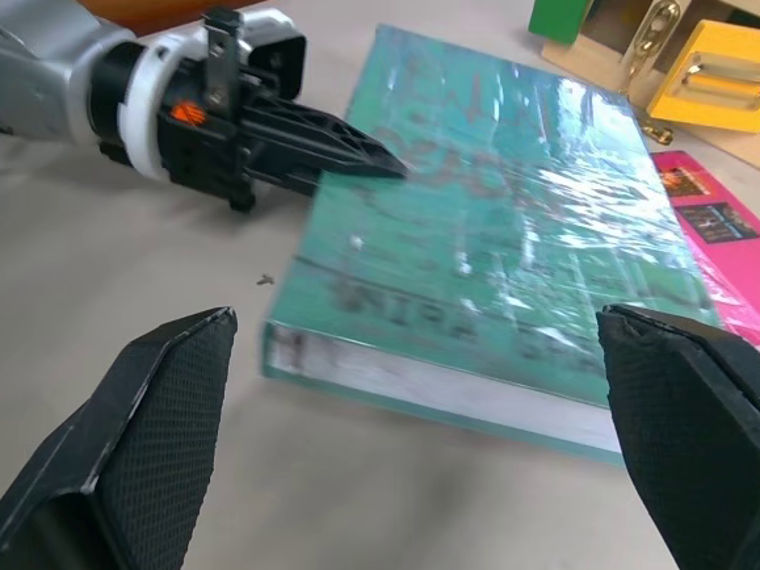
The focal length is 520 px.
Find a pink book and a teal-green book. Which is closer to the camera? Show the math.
Pink book: at (747, 265), depth ~ 28.5 cm
Teal-green book: at (444, 292), depth ~ 16.2 cm
Comparison: 16.2 < 28.5
Closer: teal-green book
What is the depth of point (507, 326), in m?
0.16
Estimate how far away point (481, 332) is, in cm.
15.2
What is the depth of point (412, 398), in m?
0.17
